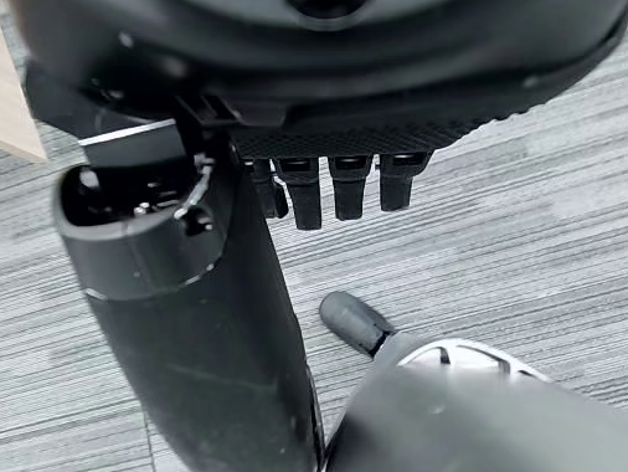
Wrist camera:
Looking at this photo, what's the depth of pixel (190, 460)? 2.9 in
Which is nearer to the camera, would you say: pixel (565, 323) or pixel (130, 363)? pixel (130, 363)
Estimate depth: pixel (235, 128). 2.0 in
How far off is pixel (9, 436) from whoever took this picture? 23.9 in
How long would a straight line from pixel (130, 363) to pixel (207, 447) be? 1.1 in
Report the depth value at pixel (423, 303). 23.1 in
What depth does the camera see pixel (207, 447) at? 2.8 in
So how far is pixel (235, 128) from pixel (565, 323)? 26.1 in
